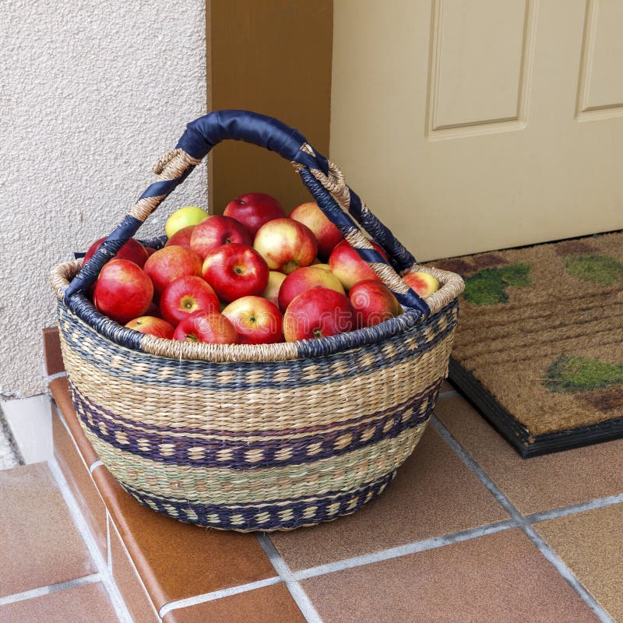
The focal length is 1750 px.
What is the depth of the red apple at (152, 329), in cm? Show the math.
Edges: (126, 323), (173, 334)
Actual size: about 4.8 cm
Apparent size = sqrt((173 - 126)^2 + (334 - 323)^2) = 48 px
Depth = focal length * actual size / apparent size = 1750 * 4.8 / 48 = 175.0 cm
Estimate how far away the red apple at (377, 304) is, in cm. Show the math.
Edges: (354, 316), (399, 305)
Actual size: about 4.7 cm
Apparent size = sqrt((399 - 354)^2 + (316 - 305)^2) = 46 px
Depth = focal length * actual size / apparent size = 1750 * 4.7 / 46 = 178.8 cm
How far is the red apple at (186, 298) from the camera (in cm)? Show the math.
Edges: (160, 312), (216, 293)
Actual size: about 6.0 cm
Apparent size = sqrt((216 - 160)^2 + (312 - 293)^2) = 59 px
Depth = focal length * actual size / apparent size = 1750 * 6.0 / 59 = 178.0 cm
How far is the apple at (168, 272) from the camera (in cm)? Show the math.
Edges: (148, 277), (197, 254)
Actual size: about 5.6 cm
Apparent size = sqrt((197 - 148)^2 + (277 - 254)^2) = 54 px
Depth = focal length * actual size / apparent size = 1750 * 5.6 / 54 = 181.5 cm
